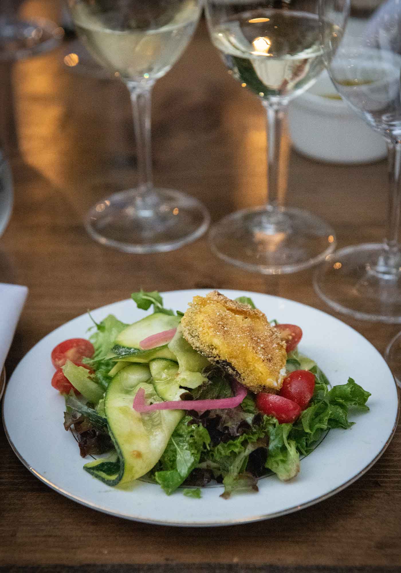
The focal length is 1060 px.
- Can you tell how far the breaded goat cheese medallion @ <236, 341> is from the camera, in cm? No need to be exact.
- Around 54cm
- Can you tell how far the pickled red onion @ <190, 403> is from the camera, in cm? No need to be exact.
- Around 53cm
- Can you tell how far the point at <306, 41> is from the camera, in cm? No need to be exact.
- Around 71cm
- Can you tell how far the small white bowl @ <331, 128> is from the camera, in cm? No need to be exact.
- Around 88cm
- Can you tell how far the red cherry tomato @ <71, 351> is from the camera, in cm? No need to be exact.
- Around 60cm
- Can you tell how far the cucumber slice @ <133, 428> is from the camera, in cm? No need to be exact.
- Around 52cm
